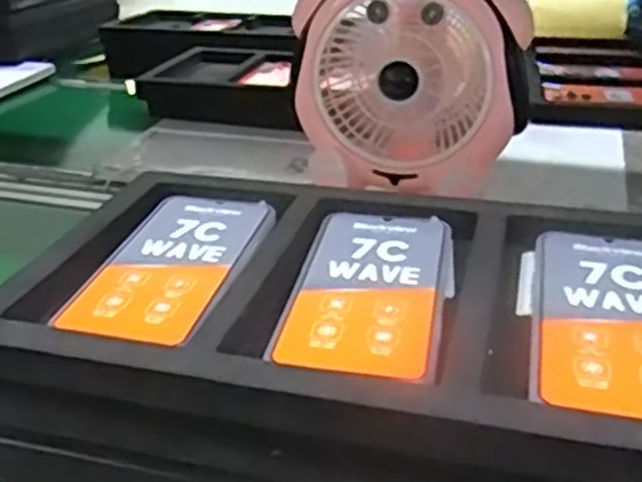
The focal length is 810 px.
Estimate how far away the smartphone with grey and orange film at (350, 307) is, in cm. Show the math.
Endpoints: (291, 296), (453, 296)
Real size ~ 8.6 cm
Size in pixels = 453 - 291 = 162 px
Distance from the camera = focal length * real size / size in pixels = 810 * 8.6 / 162 = 43.0 cm
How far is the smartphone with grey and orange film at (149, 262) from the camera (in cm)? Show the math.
Endpoints: (49, 324), (272, 208)
Real size ~ 14.4 cm
Size in pixels = sqrt((272 - 49)**2 + (324 - 208)**2) = 251 px
Distance from the camera = focal length * real size / size in pixels = 810 * 14.4 / 251 = 46.5 cm
